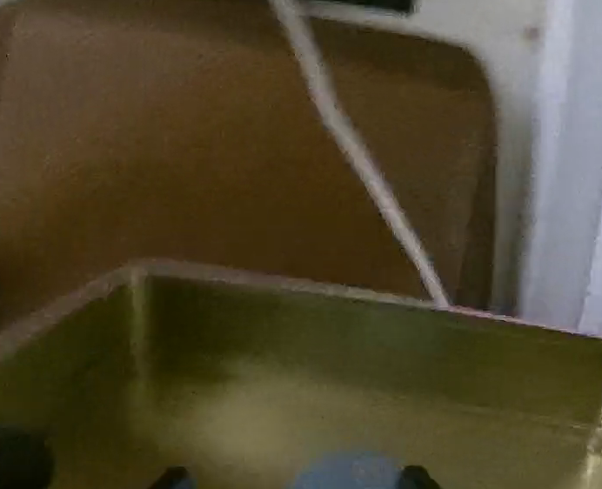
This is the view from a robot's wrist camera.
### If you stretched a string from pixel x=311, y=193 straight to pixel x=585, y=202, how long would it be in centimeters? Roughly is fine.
The distance separating pixel x=311, y=193 and pixel x=585, y=202 is roughly 20 centimeters.

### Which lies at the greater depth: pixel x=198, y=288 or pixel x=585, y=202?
Between pixel x=198, y=288 and pixel x=585, y=202, the object deeper in the scene is pixel x=585, y=202.

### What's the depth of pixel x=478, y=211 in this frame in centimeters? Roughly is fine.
The distance from the camera to pixel x=478, y=211 is 42 centimeters.

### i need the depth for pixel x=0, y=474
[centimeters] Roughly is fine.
The estimated depth of pixel x=0, y=474 from the camera is 11 centimeters.

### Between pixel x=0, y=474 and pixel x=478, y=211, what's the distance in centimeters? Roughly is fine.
The vector from pixel x=0, y=474 to pixel x=478, y=211 has a length of 36 centimeters.

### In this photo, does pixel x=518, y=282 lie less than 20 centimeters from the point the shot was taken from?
no

